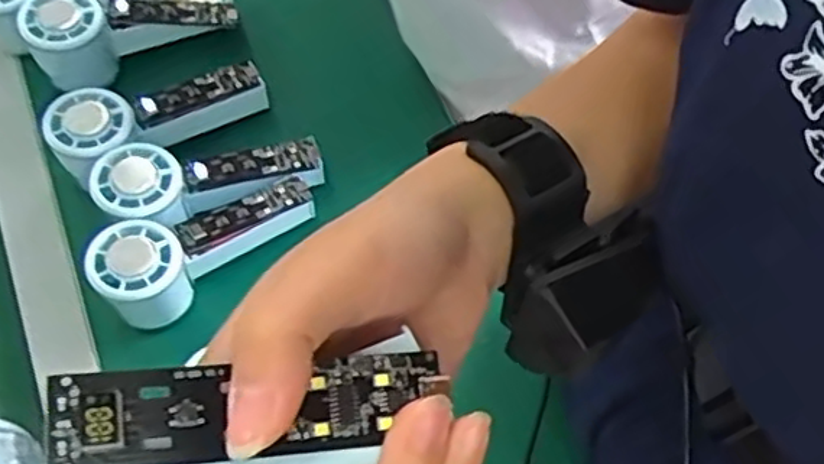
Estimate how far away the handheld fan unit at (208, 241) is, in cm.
56.4
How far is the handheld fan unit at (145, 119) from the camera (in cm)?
58.7
